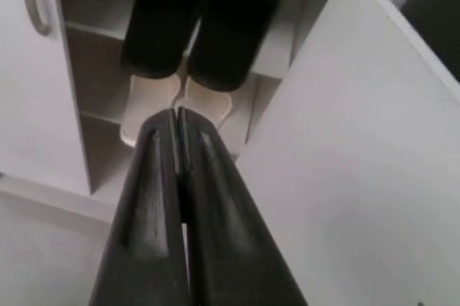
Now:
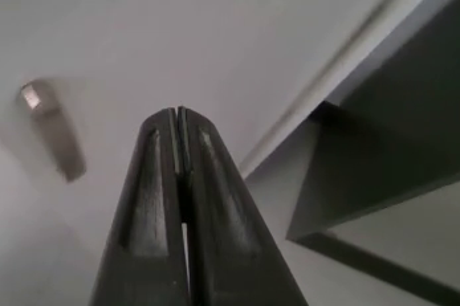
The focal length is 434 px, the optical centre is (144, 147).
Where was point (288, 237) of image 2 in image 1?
hidden
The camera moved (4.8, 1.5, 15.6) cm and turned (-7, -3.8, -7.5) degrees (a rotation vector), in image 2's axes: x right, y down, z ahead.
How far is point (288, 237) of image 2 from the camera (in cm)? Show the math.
In image 1: hidden, so can't triangulate
Estimated depth ≈ 100.3 cm
